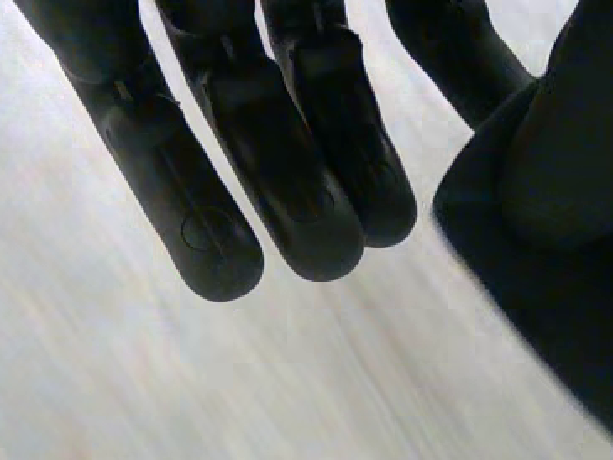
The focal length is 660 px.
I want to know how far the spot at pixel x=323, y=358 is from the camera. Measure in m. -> roughly 0.573 m
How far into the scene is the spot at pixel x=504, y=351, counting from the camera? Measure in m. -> roughly 0.590 m
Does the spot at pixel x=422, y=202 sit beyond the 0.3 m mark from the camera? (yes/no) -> yes
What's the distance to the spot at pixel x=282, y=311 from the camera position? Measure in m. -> roughly 0.585 m
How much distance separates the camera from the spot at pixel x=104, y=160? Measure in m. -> roughly 0.620 m
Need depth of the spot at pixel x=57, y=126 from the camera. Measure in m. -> roughly 0.627 m
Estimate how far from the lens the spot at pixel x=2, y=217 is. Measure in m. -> roughly 0.592 m
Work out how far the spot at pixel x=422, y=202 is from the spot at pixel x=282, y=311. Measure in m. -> roughly 0.175 m
